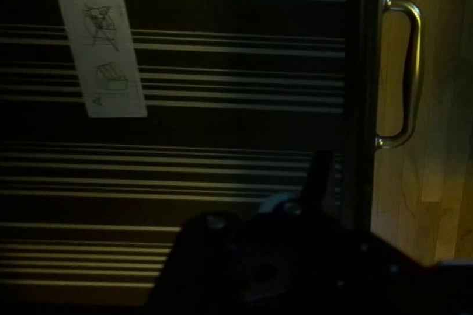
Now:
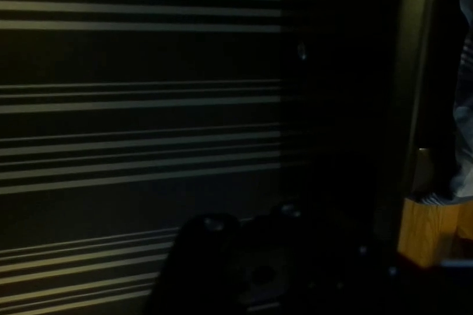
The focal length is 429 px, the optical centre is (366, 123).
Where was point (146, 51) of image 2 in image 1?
[344, 17]
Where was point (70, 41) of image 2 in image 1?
[301, 8]
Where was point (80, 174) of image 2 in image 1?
[293, 103]
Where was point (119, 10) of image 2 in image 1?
out of view
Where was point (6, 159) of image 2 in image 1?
[254, 86]
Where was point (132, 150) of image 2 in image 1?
[327, 89]
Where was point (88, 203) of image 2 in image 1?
[295, 125]
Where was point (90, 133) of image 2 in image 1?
[303, 74]
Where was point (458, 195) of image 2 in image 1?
out of view
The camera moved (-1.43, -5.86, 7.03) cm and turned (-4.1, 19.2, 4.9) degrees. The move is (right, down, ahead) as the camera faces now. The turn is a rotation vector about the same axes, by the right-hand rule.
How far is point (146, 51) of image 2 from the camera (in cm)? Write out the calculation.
Match in image 1: (344, 17)
Lens distortion: small
Corrected for the turn = (344, 17) rotated by (4.1, -19.2, -4.9) degrees = (178, -18)
Disparity in y = -18 - 51 = -69 px
Pixels from centre = -18 - 123 = -141 px
Depth = (focal length * move down - pixels from centre * move ahead) / disparity = (429 * (-5.86) - (-141) * 7.03) / (-69) = (-2513.94 - (-991.23)) / (-69) = -1522.71 / (-69) = 22.1 cm
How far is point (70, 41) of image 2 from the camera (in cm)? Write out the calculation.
Match in image 1: (301, 8)
Lens distortion: small
Corrected for the turn = (301, 8) rotated by (4.1, -19.2, -4.9) degrees = (123, -29)
Disparity in y = -29 - 41 = -70 px
Pixels from centre = -29 - 123 = -152 px
Depth = (focal length * move down - pixels from centre * move ahead) / disparity = (429 * (-5.86) - (-152) * 7.03) / (-70) = (-2513.94 - (-1068.56)) / (-70) = -1445.38 / (-70) = 20.6 cm
